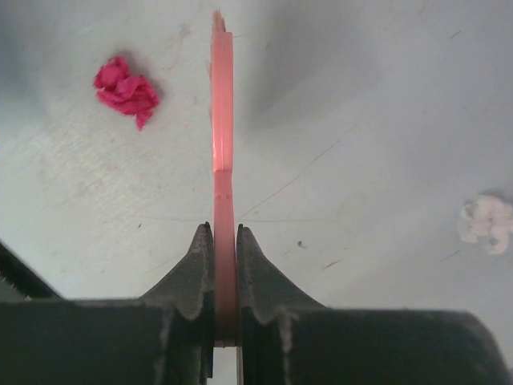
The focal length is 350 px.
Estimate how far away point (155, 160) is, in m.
0.325
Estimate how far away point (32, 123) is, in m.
0.302
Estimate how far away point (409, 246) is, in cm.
38.7
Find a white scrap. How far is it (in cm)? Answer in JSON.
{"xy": [489, 218], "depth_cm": 36.8}
